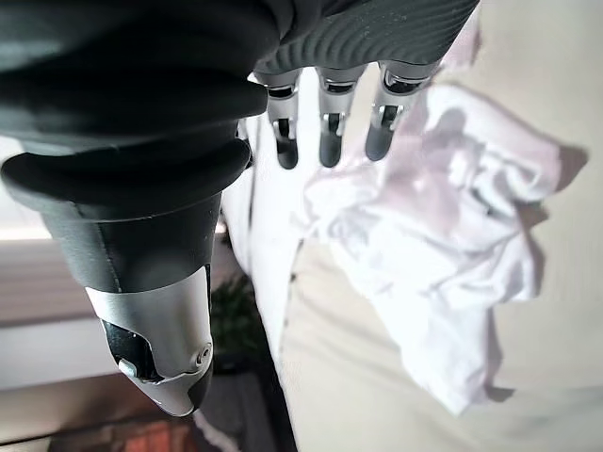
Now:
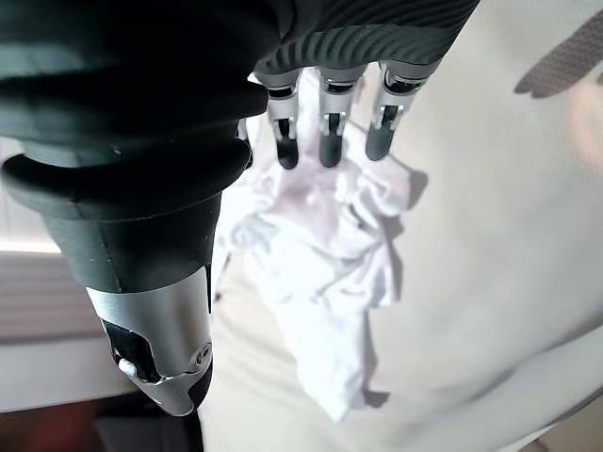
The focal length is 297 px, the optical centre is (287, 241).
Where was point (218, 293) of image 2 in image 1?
[293, 273]
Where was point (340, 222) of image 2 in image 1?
[461, 210]
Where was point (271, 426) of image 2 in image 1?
[367, 404]
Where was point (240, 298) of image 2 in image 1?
[320, 279]
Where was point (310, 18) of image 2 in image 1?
on the gripper
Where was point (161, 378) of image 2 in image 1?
on the gripper
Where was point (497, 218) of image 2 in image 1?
out of view
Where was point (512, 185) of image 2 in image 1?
out of view
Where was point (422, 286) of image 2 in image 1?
[571, 280]
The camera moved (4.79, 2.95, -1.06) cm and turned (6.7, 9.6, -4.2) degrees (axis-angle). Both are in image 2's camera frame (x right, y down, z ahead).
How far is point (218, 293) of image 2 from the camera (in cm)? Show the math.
In image 1: (293, 273)
Lens distortion: small
Corrected for the turn = (293, 273) rotated by (-6.7, -9.6, 4.2) degrees = (239, 308)
Shift in x = 239 - 218 = 21 px
Pixels from centre = 239 - 287 = -48 px
Depth = (focal length * move right - pixels from centre * move ahead) / shift = (297 * 4.79 - (-48) * (-1.06)) / 21 = (1422.63 - 50.88) / 21 = 1371.75 / 21 = 65.3 cm
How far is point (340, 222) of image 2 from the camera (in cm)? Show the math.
In image 1: (461, 210)
Lens distortion: small
Corrected for the turn = (461, 210) rotated by (-6.7, -9.6, 4.2) degrees = (400, 256)
Shift in x = 400 - 340 = 60 px
Pixels from centre = 400 - 287 = 113 px
Depth = (focal length * move right - pixels from centre * move ahead) / shift = (297 * 4.79 - 113 * (-1.06)) / 60 = (1422.63 - (-119.78)) / 60 = 1542.41 / 60 = 25.7 cm
